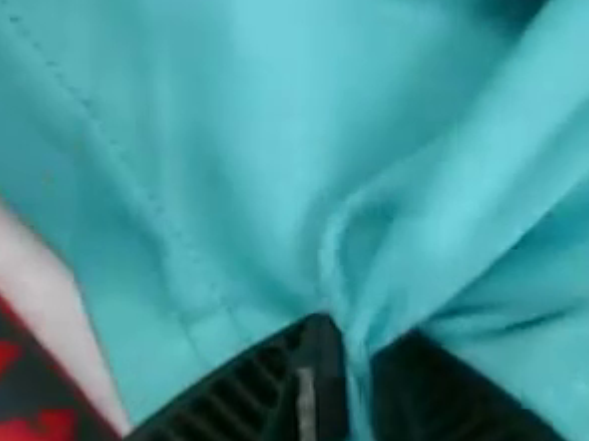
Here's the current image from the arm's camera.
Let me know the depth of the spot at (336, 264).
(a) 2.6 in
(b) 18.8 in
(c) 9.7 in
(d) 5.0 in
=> (d)
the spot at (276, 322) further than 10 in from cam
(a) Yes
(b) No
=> (b)
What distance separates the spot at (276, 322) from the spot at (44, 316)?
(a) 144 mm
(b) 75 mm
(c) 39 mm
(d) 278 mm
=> (c)
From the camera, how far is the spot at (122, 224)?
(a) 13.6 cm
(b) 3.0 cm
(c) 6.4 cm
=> (a)
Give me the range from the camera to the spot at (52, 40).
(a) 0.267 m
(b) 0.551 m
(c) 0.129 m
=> (c)
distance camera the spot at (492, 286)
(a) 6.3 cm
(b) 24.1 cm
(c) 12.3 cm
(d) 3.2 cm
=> (c)
